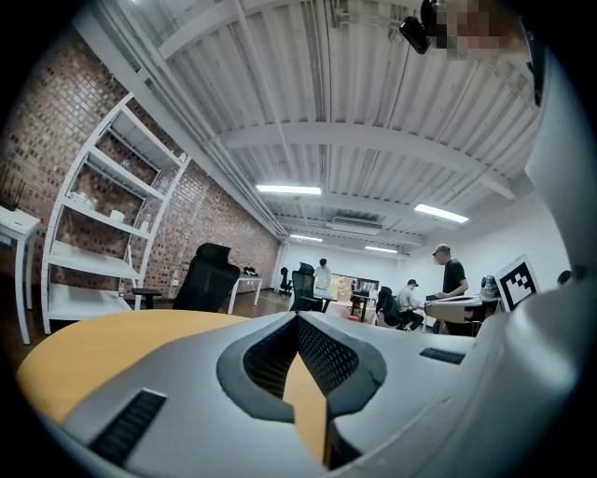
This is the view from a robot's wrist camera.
What's the distance from my viewpoint to the point at (222,114)?
Answer: 4.9ft
Work out how far the point at (316,208) is from the point at (215,215).
Answer: 8.2ft
So how far away from us is the point at (343,213) in this picture?
Answer: 12.0ft
closer one? the point at (215,215) / the point at (259,119)
Answer: The point at (259,119)
From this vantage point, how far off is the point at (404,173)?
Answer: 6.0ft
Estimate the distance between the camera and the point at (316,208).
Answer: 12.4ft
How far back from the lens is the point at (342,288)?
Answer: 16.6ft
